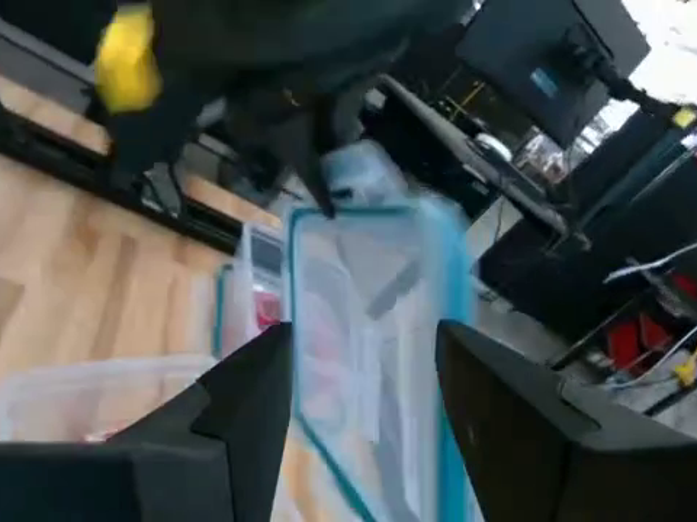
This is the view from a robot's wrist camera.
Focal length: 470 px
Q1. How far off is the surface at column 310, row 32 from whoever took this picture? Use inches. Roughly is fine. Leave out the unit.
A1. 7

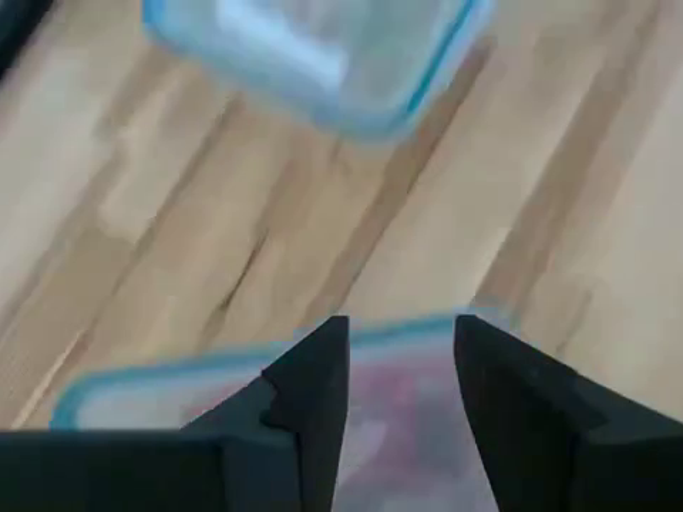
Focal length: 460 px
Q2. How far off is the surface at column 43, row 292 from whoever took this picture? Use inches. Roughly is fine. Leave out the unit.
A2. 14

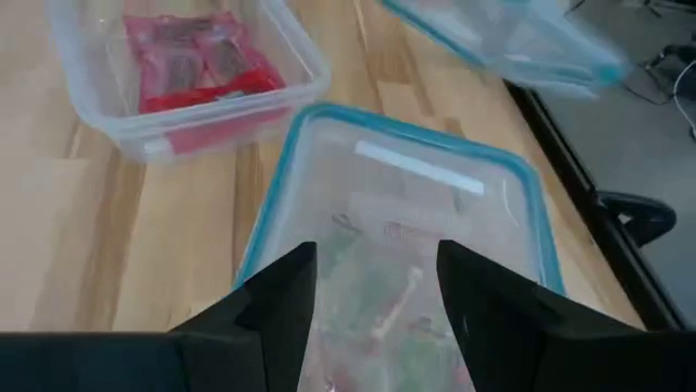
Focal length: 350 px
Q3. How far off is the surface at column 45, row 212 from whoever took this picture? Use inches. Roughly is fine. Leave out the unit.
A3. 9

